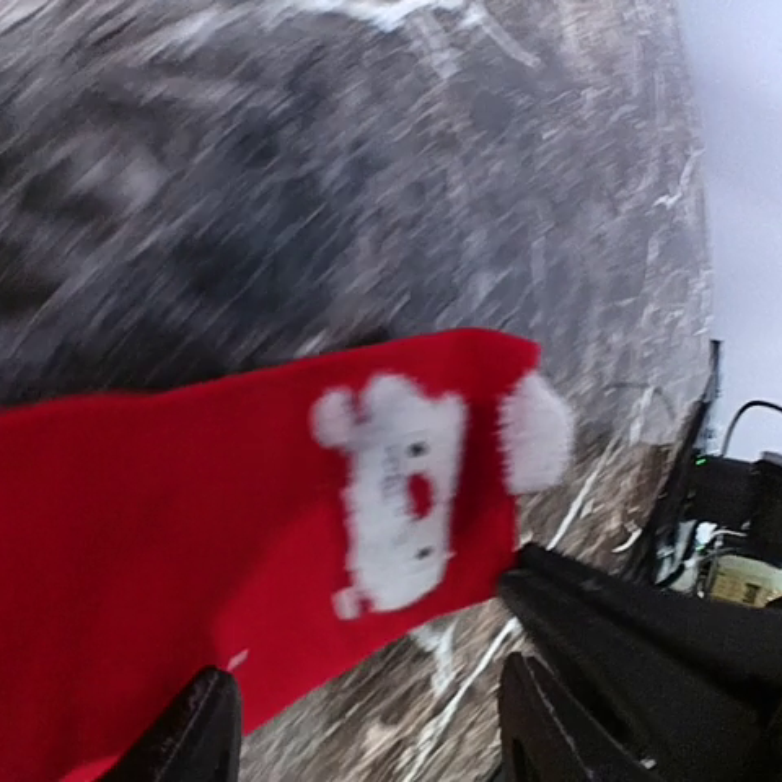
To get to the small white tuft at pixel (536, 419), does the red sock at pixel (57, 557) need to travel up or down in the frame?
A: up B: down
A
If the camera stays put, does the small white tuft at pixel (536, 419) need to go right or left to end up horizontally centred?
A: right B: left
B
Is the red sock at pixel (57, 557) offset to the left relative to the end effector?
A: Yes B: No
A
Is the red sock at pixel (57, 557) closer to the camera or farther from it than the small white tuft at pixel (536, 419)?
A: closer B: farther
A
